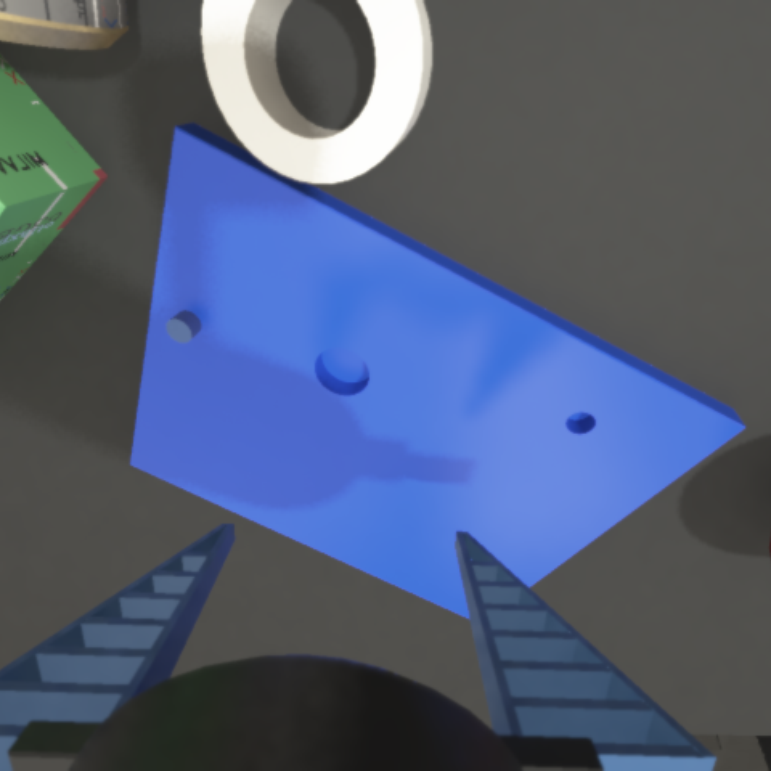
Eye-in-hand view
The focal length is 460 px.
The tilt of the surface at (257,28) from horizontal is 90 degrees.
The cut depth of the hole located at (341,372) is 0.009 m.
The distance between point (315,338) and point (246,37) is 0.084 m.
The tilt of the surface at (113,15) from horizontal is 77 degrees.
